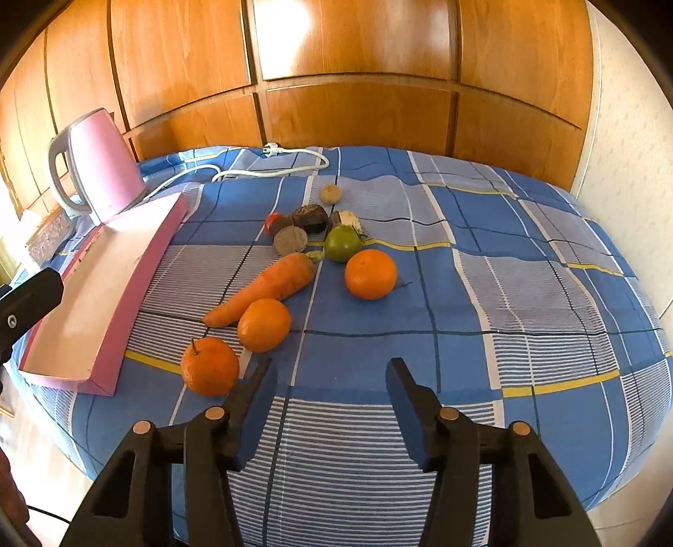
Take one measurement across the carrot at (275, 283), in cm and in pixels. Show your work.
Physical span ≈ 9.4 cm
Edge pixels: (213, 327), (310, 260)
Span in pixels = √((310 - 213)² + (327 - 260)²) = 118 px
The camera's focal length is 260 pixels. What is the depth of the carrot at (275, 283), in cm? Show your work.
Distance = focal length · physical span / span in pixels = 260 · 9.4 / 118 = 20.7 cm
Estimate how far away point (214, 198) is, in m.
0.339
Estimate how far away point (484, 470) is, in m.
0.107
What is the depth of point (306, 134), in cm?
45.4
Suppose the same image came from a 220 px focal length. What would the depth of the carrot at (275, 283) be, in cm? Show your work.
Distance = focal length · physical span / span in pixels = 220 · 9.4 / 118 = 17.5 cm
